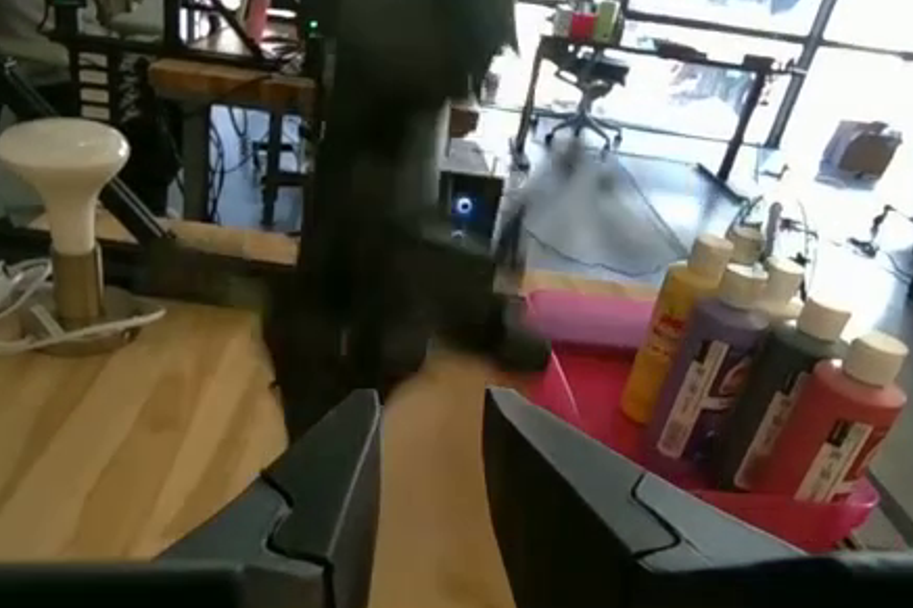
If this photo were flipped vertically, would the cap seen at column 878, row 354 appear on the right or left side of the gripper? right
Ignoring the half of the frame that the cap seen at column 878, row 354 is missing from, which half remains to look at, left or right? right
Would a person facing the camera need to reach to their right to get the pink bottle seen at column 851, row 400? no
